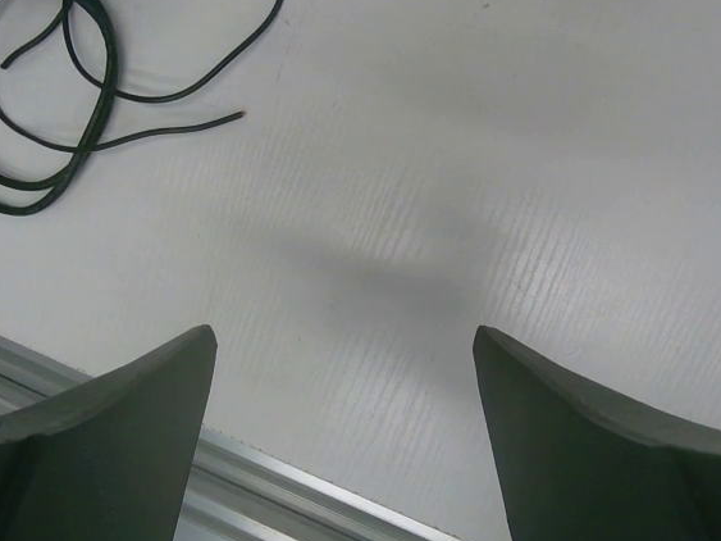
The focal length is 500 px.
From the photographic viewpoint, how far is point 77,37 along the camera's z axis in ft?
0.905

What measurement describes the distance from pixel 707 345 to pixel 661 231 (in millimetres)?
58

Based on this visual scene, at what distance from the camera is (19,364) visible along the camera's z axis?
0.299m

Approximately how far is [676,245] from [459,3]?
155 millimetres

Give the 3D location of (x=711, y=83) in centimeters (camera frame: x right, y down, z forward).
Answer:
(15.8, -8.4, 23.1)

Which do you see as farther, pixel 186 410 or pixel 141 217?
pixel 141 217

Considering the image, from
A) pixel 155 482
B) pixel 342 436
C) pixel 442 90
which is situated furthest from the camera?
pixel 342 436

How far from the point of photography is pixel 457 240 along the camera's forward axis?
0.253 m

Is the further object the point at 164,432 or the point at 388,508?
the point at 388,508

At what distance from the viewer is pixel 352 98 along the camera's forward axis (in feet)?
0.840

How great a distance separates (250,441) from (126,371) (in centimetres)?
19.0

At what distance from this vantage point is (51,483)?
0.067m

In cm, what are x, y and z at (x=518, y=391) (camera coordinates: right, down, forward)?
(3.5, 2.7, 11.3)

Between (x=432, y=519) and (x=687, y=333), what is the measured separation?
0.158 meters

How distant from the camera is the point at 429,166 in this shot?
25.3 centimetres

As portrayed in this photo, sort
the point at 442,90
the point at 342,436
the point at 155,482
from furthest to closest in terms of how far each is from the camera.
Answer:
the point at 342,436 → the point at 442,90 → the point at 155,482

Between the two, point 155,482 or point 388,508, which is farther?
point 388,508

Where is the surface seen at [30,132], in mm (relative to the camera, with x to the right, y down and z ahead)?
(-192, -80, 284)

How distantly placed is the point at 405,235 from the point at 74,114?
0.654ft

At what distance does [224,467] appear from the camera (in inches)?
11.21

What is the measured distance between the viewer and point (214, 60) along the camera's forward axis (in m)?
0.265

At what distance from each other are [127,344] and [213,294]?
63 mm

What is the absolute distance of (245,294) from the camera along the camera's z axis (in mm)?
272
